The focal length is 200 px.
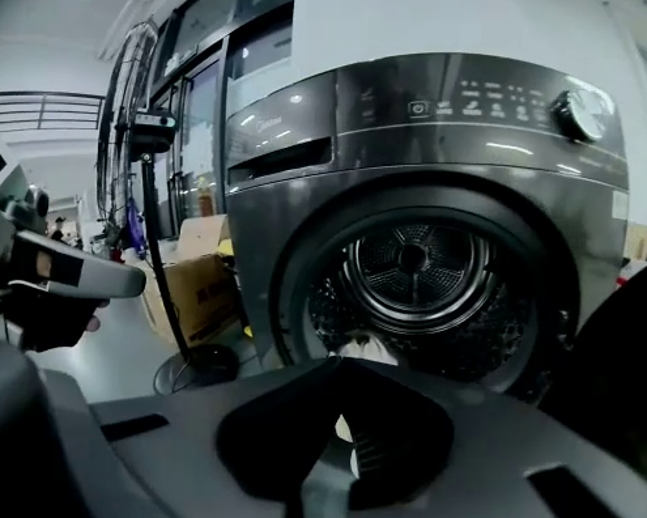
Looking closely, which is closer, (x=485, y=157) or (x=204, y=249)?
(x=485, y=157)

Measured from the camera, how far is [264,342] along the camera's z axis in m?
0.35

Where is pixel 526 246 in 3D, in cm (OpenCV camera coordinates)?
(21.9, -1.5, 15.1)

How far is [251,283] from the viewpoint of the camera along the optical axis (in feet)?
1.05

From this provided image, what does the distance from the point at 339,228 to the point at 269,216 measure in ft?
0.32

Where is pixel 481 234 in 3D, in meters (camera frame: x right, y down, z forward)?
(0.170, -0.027, 0.174)

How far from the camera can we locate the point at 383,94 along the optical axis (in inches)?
6.41

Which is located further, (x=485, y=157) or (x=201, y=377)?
(x=201, y=377)

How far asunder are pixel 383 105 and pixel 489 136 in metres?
0.11

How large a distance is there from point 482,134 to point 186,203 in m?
2.60

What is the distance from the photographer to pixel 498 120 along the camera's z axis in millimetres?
122

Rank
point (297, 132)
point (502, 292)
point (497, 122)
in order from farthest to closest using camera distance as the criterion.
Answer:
1. point (502, 292)
2. point (297, 132)
3. point (497, 122)

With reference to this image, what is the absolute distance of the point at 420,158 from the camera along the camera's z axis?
0.16 m

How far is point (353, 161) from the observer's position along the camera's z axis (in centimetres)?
19.3

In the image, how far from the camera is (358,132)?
0.18m

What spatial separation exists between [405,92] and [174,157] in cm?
271.1

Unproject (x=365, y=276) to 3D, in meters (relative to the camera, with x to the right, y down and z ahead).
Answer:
(0.158, 0.067, 0.735)

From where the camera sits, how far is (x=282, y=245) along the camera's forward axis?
0.27 meters

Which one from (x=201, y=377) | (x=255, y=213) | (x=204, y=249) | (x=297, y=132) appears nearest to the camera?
(x=297, y=132)

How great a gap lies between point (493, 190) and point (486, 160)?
30 mm

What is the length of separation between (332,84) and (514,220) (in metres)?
0.25

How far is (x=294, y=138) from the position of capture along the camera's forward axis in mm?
219

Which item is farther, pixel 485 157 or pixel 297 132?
pixel 297 132
